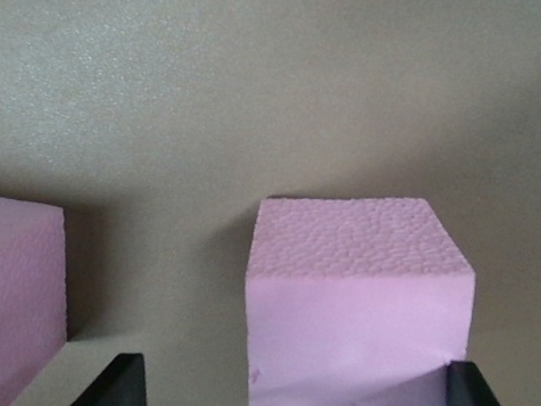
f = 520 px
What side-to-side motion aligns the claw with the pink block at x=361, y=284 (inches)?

0.7 inches to the right

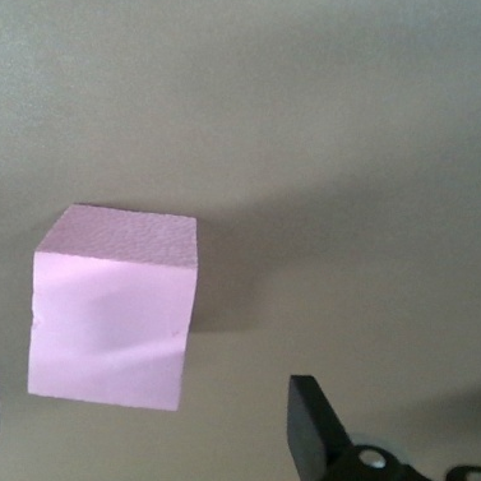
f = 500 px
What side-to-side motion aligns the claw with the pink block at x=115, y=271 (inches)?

0.4 inches to the left

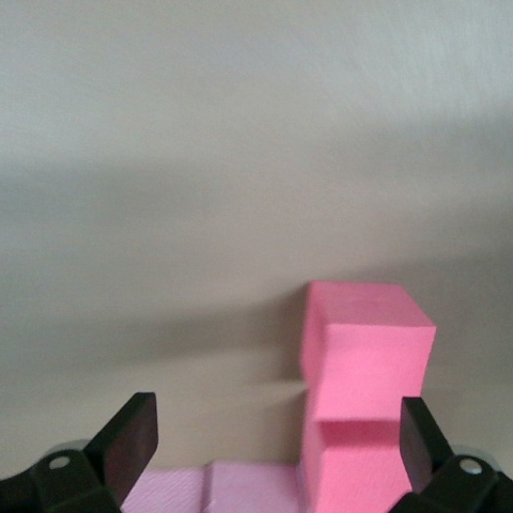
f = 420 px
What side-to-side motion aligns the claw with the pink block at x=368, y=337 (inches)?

1.7 inches to the right

